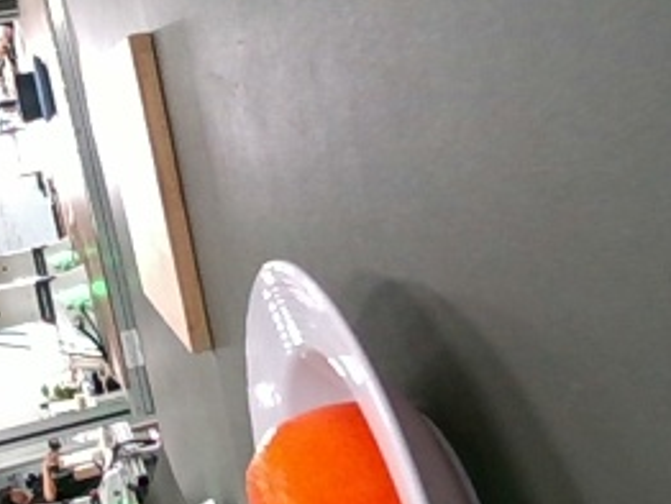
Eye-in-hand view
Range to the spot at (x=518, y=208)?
9.0in, roughly.

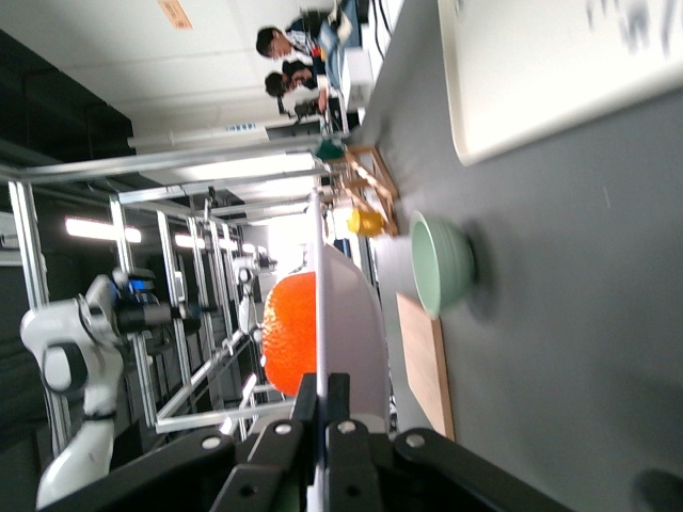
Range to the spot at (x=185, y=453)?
4.2in, roughly.

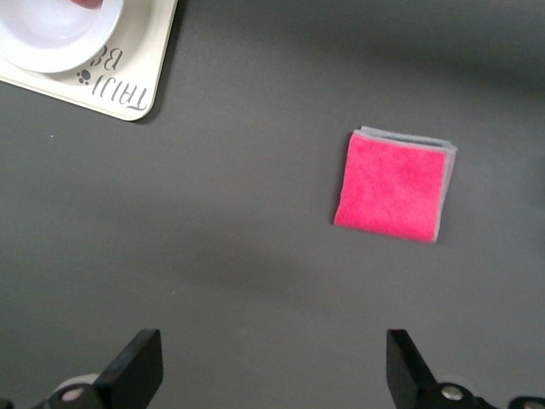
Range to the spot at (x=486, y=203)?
17.5in, roughly.

